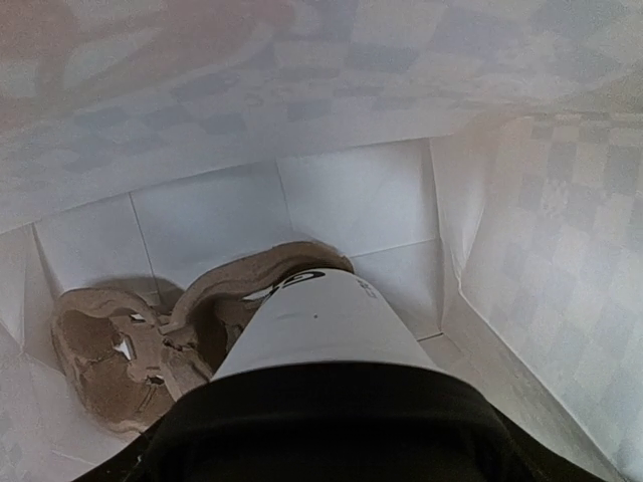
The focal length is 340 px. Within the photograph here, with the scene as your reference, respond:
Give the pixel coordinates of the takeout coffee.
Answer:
(322, 336)

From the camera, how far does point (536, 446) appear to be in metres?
0.057
